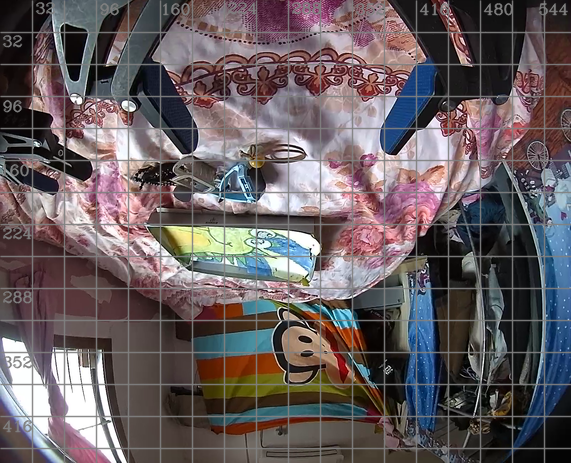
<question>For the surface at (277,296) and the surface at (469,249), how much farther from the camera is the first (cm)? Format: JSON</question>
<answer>{"value_cm": 52.8}</answer>
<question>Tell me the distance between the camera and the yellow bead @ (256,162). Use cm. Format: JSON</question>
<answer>{"value_cm": 24.3}</answer>
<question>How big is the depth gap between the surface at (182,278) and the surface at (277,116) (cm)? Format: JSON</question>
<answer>{"value_cm": 89.0}</answer>
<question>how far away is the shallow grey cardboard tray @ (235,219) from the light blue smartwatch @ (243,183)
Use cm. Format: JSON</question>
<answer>{"value_cm": 12.5}</answer>
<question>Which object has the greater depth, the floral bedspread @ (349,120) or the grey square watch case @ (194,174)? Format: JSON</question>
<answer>{"value": "grey square watch case"}</answer>
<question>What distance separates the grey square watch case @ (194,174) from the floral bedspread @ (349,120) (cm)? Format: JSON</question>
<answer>{"value_cm": 19.4}</answer>
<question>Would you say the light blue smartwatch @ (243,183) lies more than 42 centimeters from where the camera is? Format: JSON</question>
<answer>{"value": false}</answer>
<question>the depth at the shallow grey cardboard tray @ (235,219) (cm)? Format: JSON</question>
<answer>{"value_cm": 37.6}</answer>
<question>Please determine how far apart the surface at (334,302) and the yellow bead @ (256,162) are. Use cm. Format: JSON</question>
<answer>{"value_cm": 124.6}</answer>
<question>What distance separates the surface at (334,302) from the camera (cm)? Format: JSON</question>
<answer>{"value_cm": 128.0}</answer>
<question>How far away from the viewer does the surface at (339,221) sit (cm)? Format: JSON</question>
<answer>{"value_cm": 40.4}</answer>
